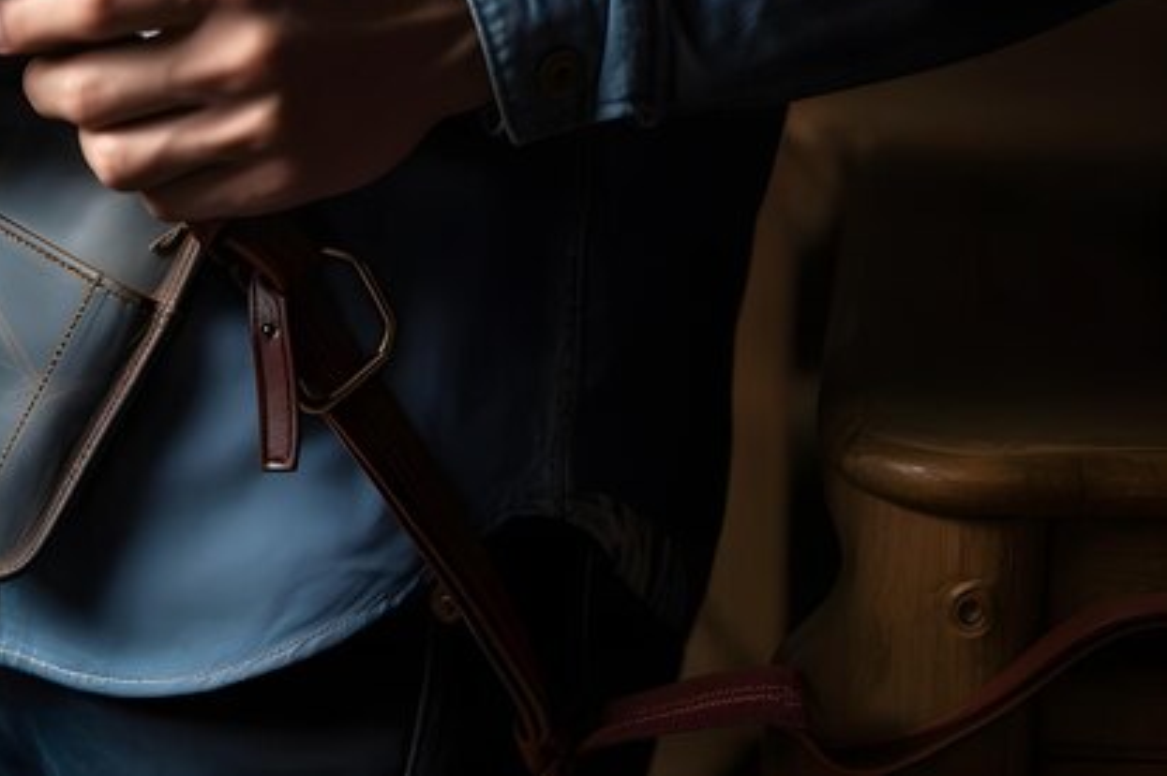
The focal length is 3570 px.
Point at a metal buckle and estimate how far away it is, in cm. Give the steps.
Pixel: (378, 352)
Edges: (333, 409), (369, 268)
Size in pixels = √((369 - 333)² + (409 - 268)²) = 146 px
True size ≈ 4.7 cm
Depth = focal length × true size / size in pixels = 3570 × 4.7 / 146 = 114.9 cm
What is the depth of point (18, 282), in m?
1.19
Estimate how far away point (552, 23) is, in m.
1.09
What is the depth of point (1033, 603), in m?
1.25
